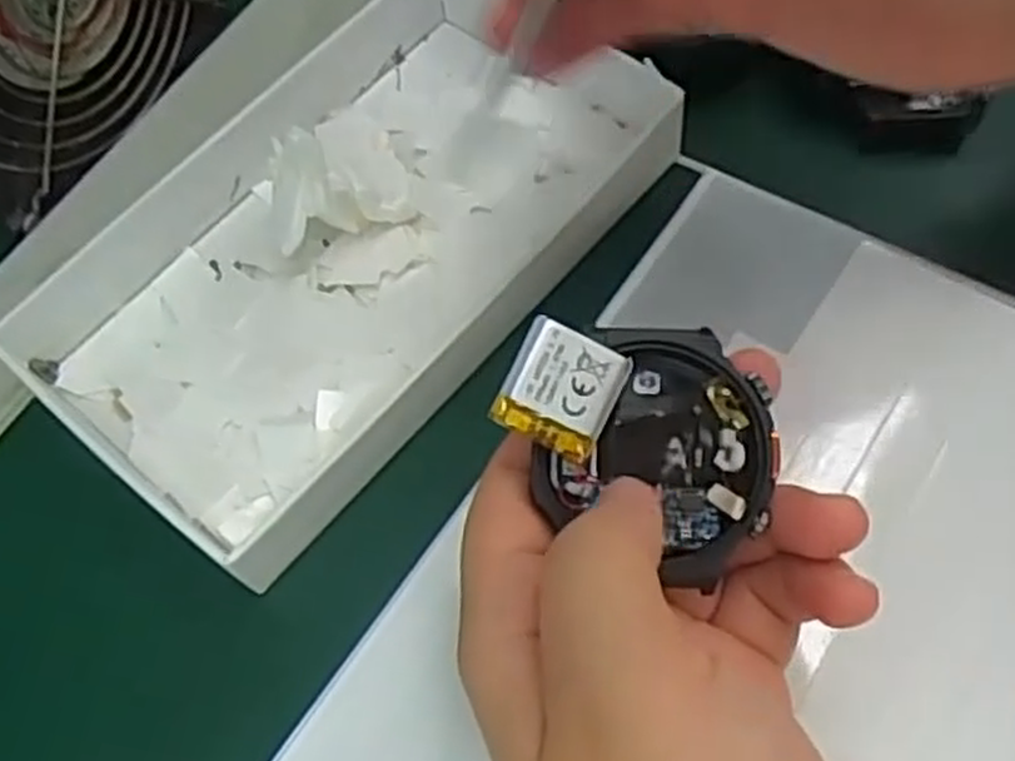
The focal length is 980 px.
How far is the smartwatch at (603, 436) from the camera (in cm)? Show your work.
Edges: (491, 419), (774, 421)
Actual size ≈ 5.7 cm
Size in the image = √((774 - 491)² + (421 - 419)²) = 283 px
Depth = focal length · actual size / size in the image = 980 · 5.7 / 283 = 19.7 cm
